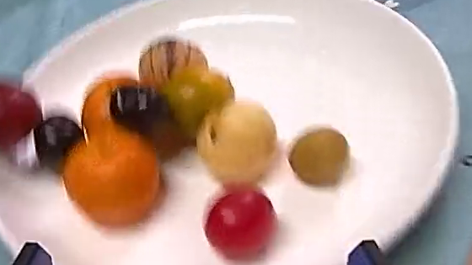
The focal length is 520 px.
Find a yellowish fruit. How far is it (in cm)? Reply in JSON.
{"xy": [235, 143], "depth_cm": 24.0}
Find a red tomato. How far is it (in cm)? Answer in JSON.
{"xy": [240, 223], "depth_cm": 21.1}
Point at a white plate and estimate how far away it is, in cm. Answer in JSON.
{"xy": [324, 56], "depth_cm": 31.7}
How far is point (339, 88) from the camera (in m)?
0.30
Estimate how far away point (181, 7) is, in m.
0.37
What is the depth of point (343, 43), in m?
0.32
